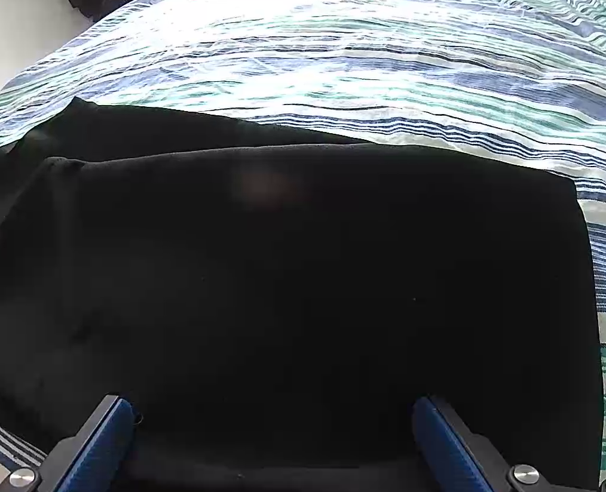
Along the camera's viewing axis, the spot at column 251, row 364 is 11.1 centimeters out.
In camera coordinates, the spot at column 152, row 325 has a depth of 11.9 centimeters.
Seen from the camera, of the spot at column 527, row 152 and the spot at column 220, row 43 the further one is the spot at column 220, row 43.
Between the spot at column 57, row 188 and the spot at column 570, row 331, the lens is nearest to the spot at column 570, row 331.
